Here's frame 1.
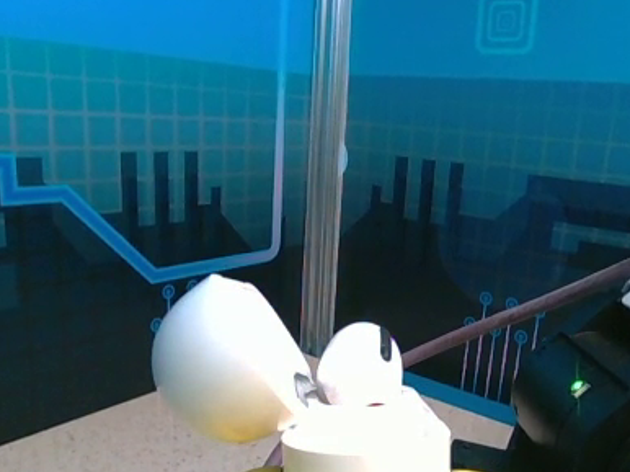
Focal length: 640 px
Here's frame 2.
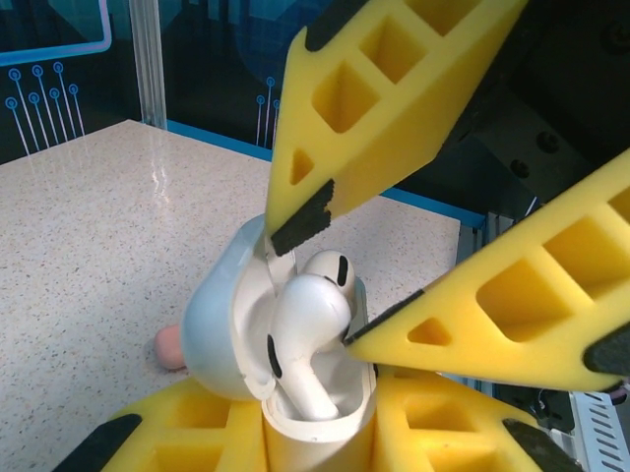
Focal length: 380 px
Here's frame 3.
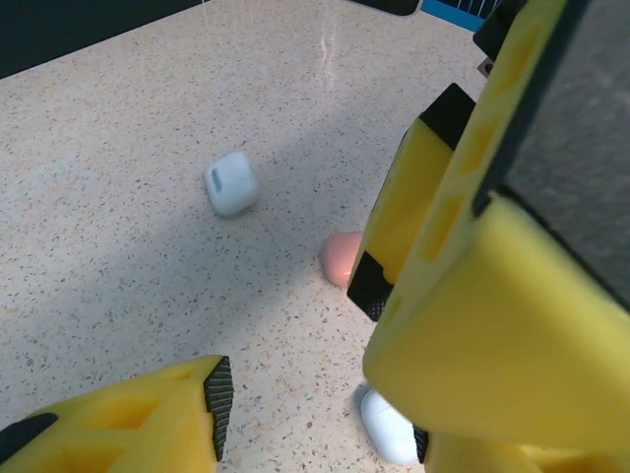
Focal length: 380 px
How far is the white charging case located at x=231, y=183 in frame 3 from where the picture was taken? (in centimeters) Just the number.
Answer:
34.2
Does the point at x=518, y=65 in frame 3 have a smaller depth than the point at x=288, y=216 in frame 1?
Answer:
yes
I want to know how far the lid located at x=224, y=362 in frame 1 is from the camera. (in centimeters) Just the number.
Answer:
7.3
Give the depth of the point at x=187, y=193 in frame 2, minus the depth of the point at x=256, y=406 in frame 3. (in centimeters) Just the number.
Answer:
36.1
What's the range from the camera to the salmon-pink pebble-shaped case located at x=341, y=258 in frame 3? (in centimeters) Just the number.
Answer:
29.0
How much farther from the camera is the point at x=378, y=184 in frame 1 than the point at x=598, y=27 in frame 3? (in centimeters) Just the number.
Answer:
87.8
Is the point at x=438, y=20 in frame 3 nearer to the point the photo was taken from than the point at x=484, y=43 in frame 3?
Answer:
no
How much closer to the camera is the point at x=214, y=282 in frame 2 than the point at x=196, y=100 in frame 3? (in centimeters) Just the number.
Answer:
36.6
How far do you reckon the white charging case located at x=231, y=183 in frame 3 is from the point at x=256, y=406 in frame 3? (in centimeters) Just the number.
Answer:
18.7
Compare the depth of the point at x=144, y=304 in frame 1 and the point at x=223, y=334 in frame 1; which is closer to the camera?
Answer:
point at x=223, y=334 in frame 1
